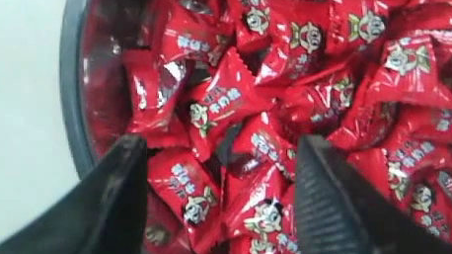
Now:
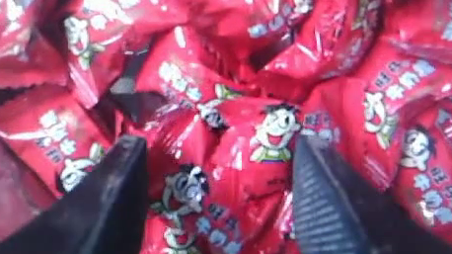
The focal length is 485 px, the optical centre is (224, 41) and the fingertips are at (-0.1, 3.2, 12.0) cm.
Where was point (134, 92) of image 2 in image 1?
[233, 152]
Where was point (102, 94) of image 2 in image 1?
[212, 153]
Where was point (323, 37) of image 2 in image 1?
[360, 122]
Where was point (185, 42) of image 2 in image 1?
[268, 121]
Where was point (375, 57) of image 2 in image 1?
[394, 139]
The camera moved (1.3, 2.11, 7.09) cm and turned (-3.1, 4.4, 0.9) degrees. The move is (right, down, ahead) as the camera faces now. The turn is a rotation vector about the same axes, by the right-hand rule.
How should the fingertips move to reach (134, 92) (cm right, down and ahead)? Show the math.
In image 1: (233, 152)
Lens distortion: small
Without the rotation = (233, 152) rotated by (3.1, -4.4, -0.9) degrees = (197, 125)
Shift in x = 197 - 134 = 63 px
Pixels from centre = 197 - 224 = -27 px
Depth = (focal length * move right - pixels from centre * move ahead) / shift = (485 * 1.3 - (-27) * 7.09) / 63 = (630.5 - (-191.43)) / 63 = 821.93 / 63 = 13.0 cm
Right of the camera = (x - centre x) * depth / focal length = (134 - 224) * 13.0 / 485 = -2.4 cm
Down from the camera = (y - centre y) * depth / focal length = (92 - 41) * 13.0 / 485 = 1.4 cm
Offset = (right, down, depth) - fingertips = (-2.4, 1.4, 13.0) - (-0.1, 3.2, 12.0) = (-2.3, -1.8, 1.0) cm
Between the fingers? no
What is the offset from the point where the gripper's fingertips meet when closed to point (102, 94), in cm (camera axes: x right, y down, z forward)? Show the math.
In image 1: (212, 153)
Lens distortion: small
Without the rotation = (212, 153) rotated by (3.1, -4.4, -0.9) degrees = (176, 127)
Shift in x = 176 - 102 = 74 px
Pixels from centre = 176 - 224 = -48 px
Depth = (focal length * move right - pixels from centre * move ahead) / shift = (485 * 1.3 - (-48) * 7.09) / 74 = (630.5 - (-340.32)) / 74 = 970.82 / 74 = 13.1 cm
Right of the camera = (x - centre x) * depth / focal length = (102 - 224) * 13.1 / 485 = -3.3 cm
Down from the camera = (y - centre y) * depth / focal length = (94 - 41) * 13.1 / 485 = 1.4 cm
Offset = (right, down, depth) - fingertips = (-3.3, 1.4, 13.1) - (-0.1, 3.2, 12.0) = (-3.2, -1.8, 1.1) cm
Between the fingers? no
